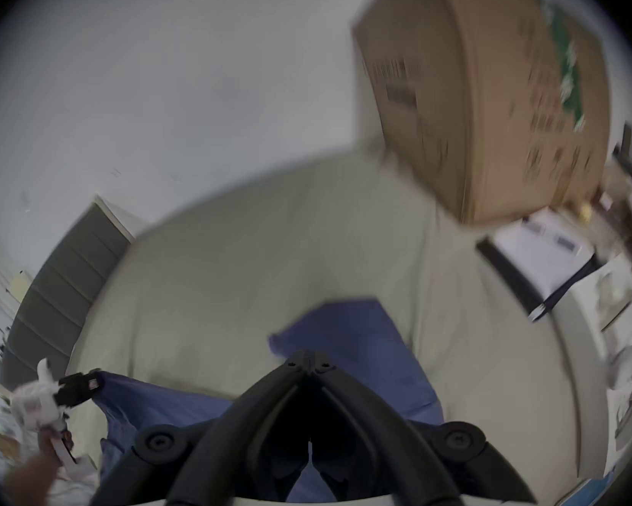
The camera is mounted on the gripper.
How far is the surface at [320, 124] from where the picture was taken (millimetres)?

746 mm

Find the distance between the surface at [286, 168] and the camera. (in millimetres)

770 mm

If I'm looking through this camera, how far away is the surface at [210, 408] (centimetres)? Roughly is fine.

24 cm

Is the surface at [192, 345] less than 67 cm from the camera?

Yes

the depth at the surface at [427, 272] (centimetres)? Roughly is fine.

30 cm

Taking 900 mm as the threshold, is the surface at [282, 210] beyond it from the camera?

No

